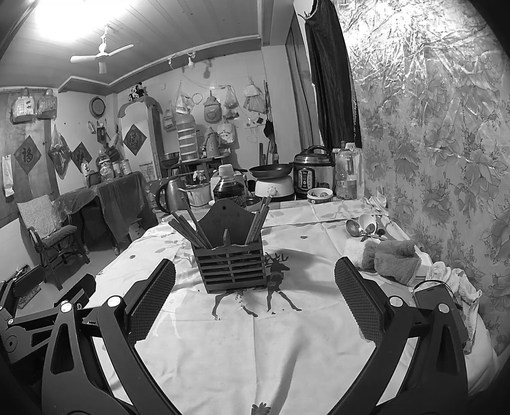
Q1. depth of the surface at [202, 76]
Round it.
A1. about 2.3 meters

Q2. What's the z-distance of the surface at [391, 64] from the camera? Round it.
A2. about 0.4 meters

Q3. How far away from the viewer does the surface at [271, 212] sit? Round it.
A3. about 0.8 meters

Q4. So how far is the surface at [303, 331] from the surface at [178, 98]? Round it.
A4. about 3.0 meters

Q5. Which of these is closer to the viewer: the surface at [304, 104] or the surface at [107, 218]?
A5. the surface at [107, 218]

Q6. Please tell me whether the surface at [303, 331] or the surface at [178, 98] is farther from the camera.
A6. the surface at [178, 98]

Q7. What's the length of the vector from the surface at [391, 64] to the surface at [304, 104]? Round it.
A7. about 2.0 meters

